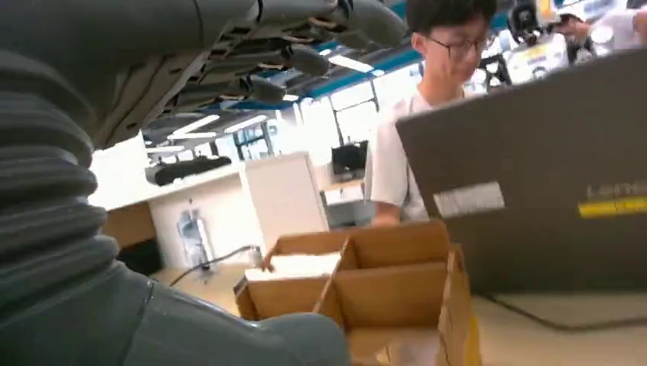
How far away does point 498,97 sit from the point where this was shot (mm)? Somewhere near 282mm.
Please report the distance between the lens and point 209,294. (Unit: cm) Roughly 64.4cm from the viewpoint.
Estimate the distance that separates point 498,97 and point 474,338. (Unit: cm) Just about 20.3cm.
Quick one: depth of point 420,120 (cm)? Close to 31.0cm.
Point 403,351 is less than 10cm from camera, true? no
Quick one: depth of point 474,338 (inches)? Around 10.3in.
